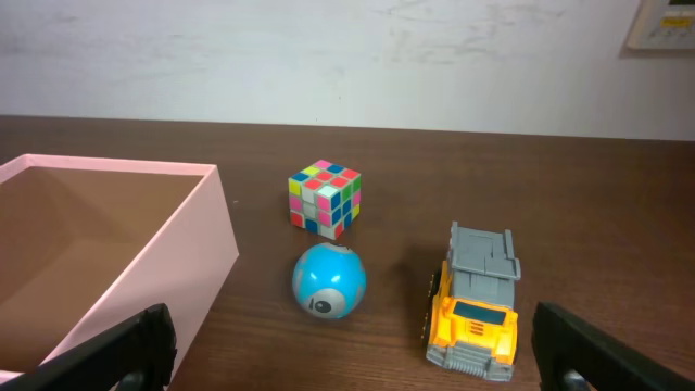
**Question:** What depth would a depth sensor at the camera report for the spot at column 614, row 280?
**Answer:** 32.2 cm

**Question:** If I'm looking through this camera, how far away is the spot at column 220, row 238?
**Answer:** 30.9 cm

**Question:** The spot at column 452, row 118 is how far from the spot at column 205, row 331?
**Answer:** 47.5 cm

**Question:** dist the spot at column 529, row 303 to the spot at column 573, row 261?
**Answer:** 8.3 cm

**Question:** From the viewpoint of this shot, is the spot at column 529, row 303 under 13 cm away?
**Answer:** No

